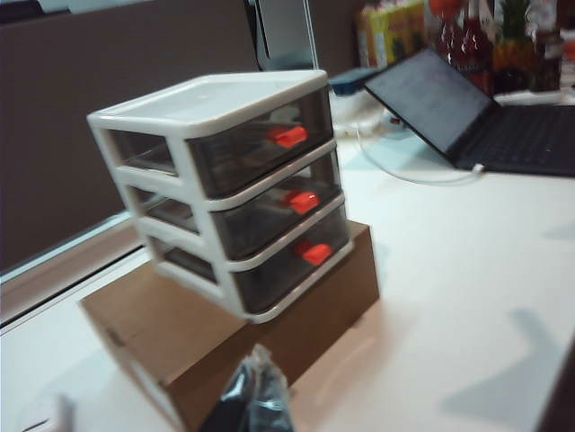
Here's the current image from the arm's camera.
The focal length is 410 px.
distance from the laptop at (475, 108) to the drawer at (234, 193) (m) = 0.670
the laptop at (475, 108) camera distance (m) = 0.787
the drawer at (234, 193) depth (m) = 0.275
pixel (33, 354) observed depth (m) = 0.493
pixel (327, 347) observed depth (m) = 0.390
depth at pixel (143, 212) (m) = 0.367
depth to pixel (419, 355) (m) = 0.369
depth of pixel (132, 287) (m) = 0.399
